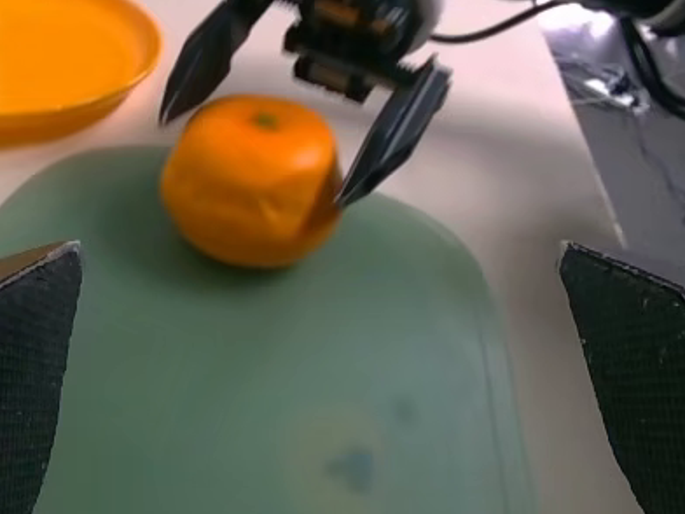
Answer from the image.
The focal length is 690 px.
(1) Point (182, 350) further away than point (6, 495)?
Solution: Yes.
(2) Tell me the distance between point (6, 495) and point (217, 23).
Solution: Around 25.9 centimeters.
(3) Need depth of the orange at (247, 179) from the camera.
Solution: Around 24.4 centimeters.
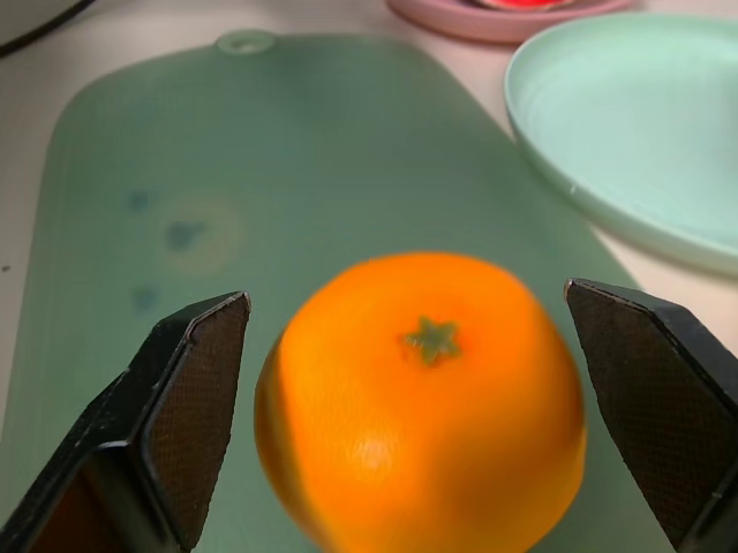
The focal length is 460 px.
(4) Point (134, 133) further away than the orange at (420, 396)?
Solution: Yes.
(5) Tell me the distance between point (641, 438) and point (570, 421).
Solution: Around 1.2 centimeters.
(6) Need depth of point (17, 296) from the camera.
Solution: Around 15.9 centimeters.
